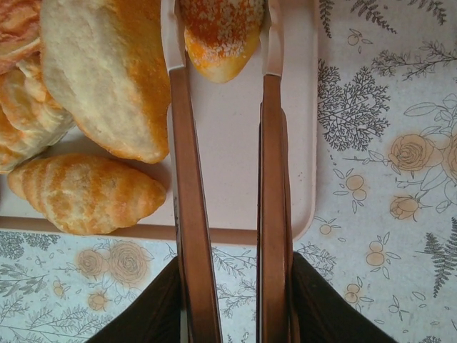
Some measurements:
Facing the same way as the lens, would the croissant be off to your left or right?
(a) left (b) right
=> a
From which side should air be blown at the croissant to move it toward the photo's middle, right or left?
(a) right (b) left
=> b
